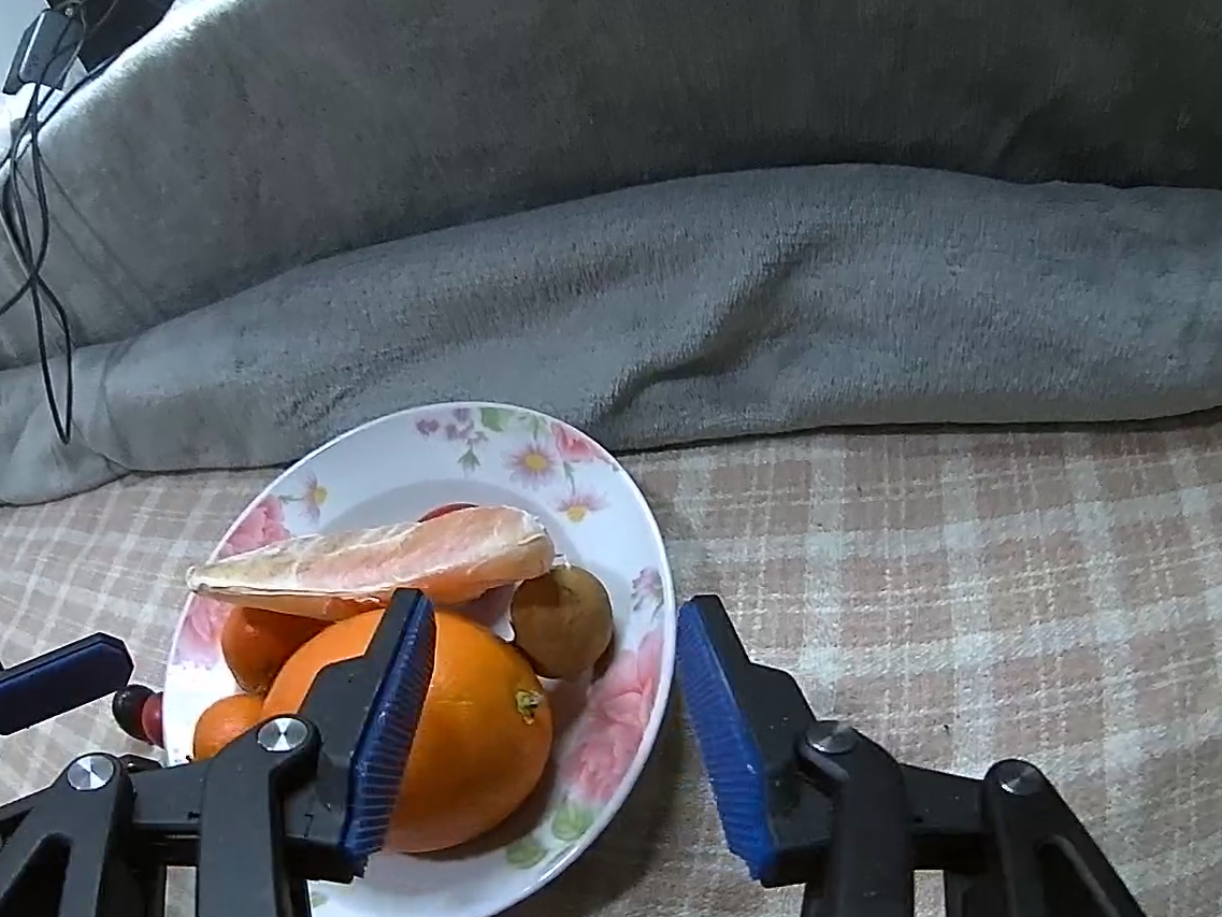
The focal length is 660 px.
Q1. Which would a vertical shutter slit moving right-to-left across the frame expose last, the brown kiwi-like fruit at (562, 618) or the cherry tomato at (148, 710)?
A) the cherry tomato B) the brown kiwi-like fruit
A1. A

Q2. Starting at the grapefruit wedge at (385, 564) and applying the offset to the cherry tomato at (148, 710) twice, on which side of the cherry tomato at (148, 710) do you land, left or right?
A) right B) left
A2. B

